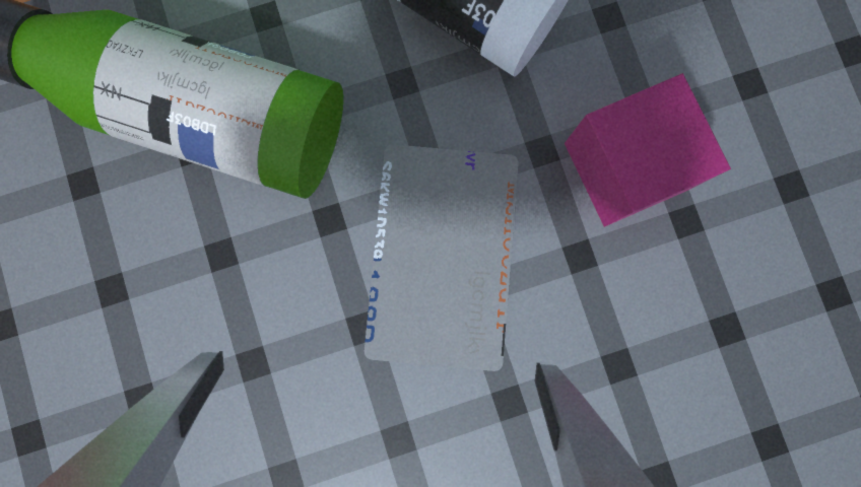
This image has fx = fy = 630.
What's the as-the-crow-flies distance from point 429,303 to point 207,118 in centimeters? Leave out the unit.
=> 10.5
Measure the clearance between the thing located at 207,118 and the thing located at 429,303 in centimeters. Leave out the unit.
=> 2.0
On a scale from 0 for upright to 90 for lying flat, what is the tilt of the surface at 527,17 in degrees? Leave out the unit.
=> 60
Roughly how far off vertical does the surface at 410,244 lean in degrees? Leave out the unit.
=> 90
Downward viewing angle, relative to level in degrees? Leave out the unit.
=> 83
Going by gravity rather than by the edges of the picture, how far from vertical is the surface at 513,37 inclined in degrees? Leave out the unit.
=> 39
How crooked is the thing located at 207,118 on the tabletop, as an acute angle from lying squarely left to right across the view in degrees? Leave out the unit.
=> 18
